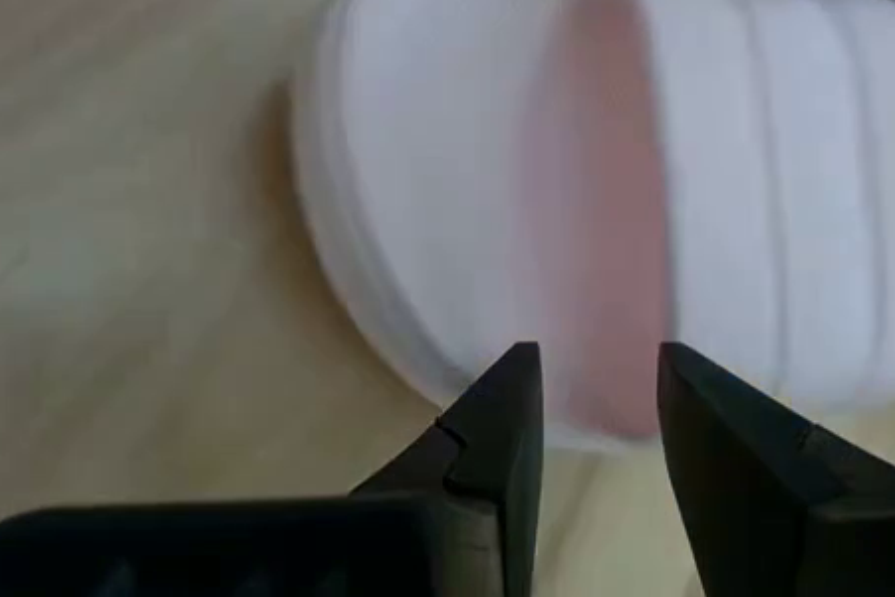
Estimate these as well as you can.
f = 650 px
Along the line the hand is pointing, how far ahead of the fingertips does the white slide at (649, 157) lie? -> Around 6 millimeters to go.
